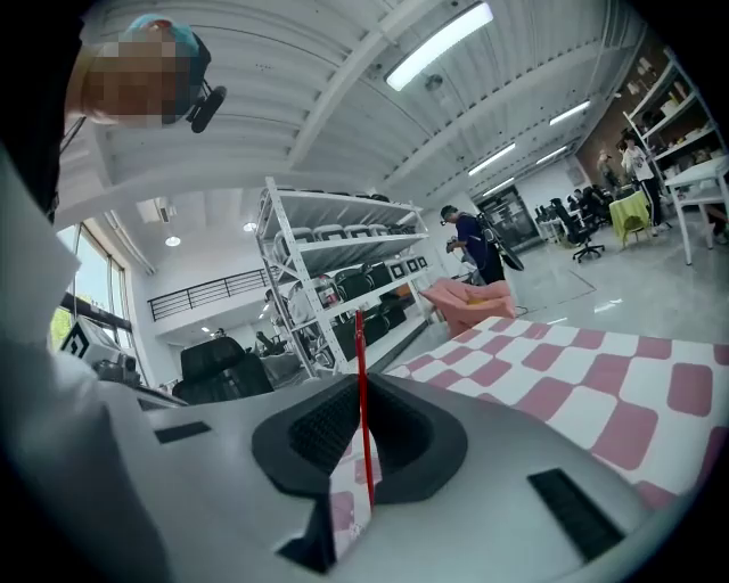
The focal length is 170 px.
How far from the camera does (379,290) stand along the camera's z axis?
1.302 m

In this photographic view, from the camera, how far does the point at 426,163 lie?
2909 mm

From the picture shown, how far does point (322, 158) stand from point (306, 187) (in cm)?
47.3

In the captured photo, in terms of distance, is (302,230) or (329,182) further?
(329,182)

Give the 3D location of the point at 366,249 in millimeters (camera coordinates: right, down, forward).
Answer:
(30, -401, 1686)

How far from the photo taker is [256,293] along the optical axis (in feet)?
20.743

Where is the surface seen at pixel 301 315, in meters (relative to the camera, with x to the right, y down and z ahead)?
(-0.383, 0.160, 1.026)

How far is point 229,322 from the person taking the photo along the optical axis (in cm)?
573.5

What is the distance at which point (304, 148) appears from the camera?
59.64 inches

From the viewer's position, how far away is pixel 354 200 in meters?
1.472

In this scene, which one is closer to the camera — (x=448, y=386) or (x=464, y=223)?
(x=448, y=386)

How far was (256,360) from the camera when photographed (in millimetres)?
917

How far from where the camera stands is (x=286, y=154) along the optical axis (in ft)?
5.418

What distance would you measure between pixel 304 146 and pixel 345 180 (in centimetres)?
115.0

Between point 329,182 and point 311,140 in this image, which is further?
point 329,182

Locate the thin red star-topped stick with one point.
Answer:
[360,341]

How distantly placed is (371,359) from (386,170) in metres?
3.204

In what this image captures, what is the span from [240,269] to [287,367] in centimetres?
476.9
